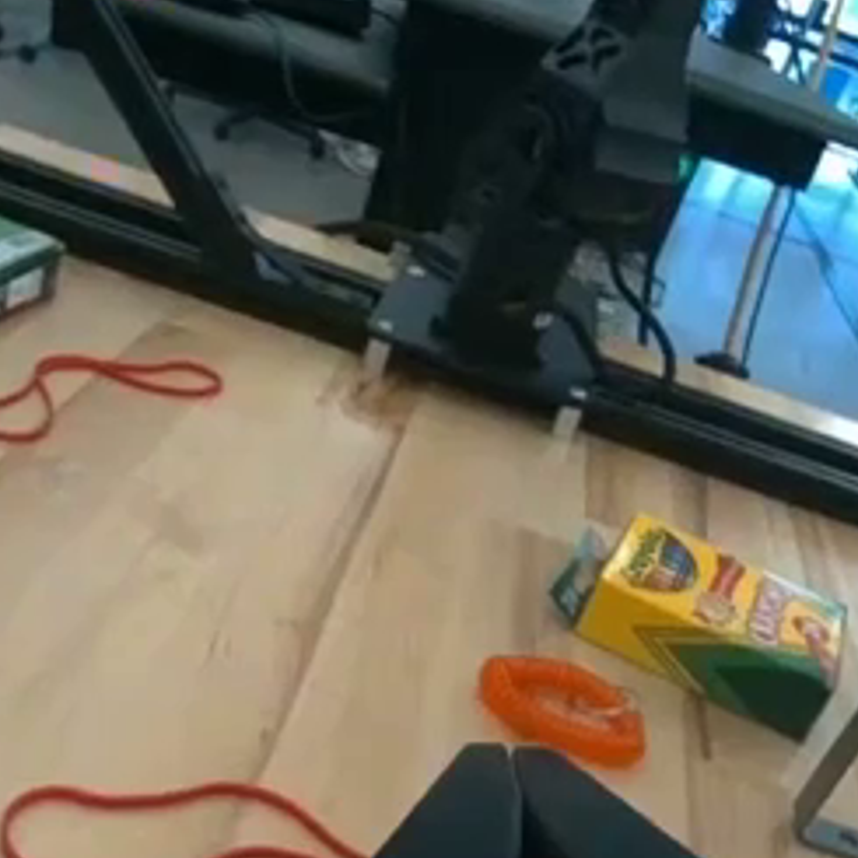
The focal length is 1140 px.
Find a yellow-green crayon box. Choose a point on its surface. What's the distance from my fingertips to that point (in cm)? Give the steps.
Where the fingertips would meet: at (528, 790), depth ≈ 10.9 cm
Yellow-green crayon box: at (719, 625), depth ≈ 43.3 cm
Forward = object depth - fingertip depth = 43.3 - 10.9 = 32.4 cm
Right of the fingertips ≈ 10.5 cm
Down from the fingertips ≈ -0.8 cm
Straight-line distance = sqrt(forward^2 + right^2 + down^2) = sqrt(32.4^2 + 10.5^2 + (-0.8)^2) = 34.1 cm
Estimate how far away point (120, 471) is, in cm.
44.9
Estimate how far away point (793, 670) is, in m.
0.42
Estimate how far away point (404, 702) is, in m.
0.38
